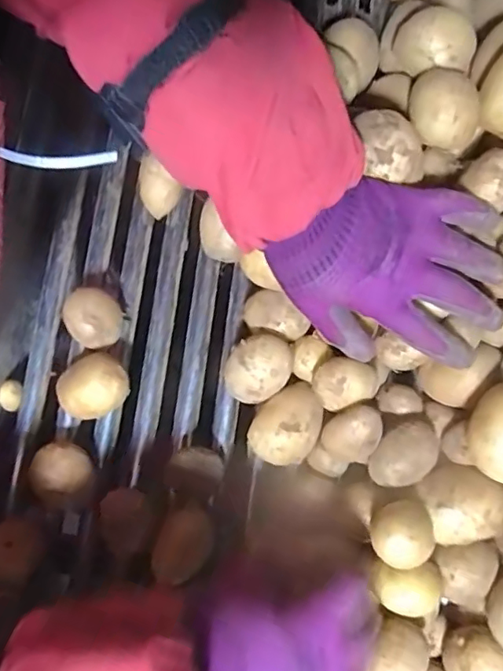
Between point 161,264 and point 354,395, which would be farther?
point 161,264

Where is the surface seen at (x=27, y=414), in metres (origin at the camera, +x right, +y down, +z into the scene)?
(-0.178, 0.063, 0.459)

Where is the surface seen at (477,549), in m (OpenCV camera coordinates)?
(0.156, 0.148, 0.403)

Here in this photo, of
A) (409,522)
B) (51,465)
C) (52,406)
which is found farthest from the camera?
(52,406)

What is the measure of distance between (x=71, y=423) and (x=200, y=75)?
27.8 cm

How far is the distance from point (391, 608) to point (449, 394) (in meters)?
0.155

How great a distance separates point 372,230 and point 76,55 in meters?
0.206

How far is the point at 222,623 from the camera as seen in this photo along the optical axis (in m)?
0.304

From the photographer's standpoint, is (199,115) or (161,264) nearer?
(199,115)

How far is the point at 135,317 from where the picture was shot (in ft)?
1.575

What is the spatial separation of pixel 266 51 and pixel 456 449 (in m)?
0.285

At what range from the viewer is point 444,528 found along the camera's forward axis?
0.396 metres

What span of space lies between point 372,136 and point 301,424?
0.201m

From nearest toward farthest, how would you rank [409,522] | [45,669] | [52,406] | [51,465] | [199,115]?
[45,669] → [199,115] → [409,522] → [51,465] → [52,406]

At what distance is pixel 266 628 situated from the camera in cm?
30.4

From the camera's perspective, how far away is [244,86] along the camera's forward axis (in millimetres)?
310

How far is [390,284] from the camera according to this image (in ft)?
1.208

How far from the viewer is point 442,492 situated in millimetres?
395

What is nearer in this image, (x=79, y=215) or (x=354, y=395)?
(x=354, y=395)

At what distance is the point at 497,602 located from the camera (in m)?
0.381

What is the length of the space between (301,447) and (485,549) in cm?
14.5

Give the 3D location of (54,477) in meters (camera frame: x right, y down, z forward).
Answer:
(-0.141, 0.102, 0.414)

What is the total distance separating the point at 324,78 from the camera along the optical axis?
1.090 feet
